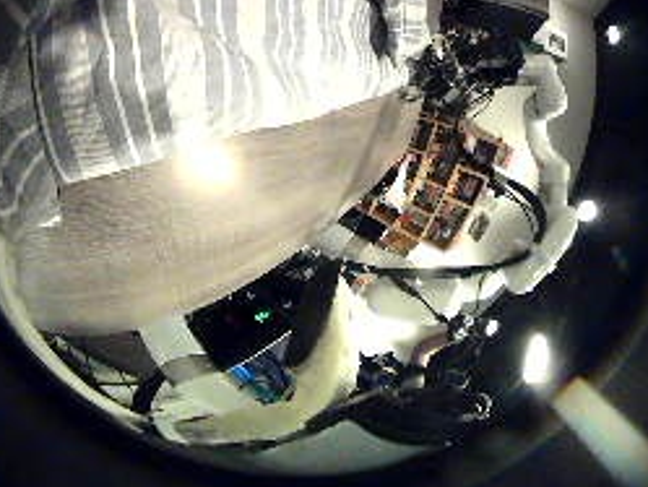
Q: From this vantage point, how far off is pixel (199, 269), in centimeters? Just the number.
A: 21.4
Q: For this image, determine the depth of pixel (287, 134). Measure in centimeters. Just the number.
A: 17.4
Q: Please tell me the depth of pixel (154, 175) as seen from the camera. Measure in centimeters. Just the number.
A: 10.5
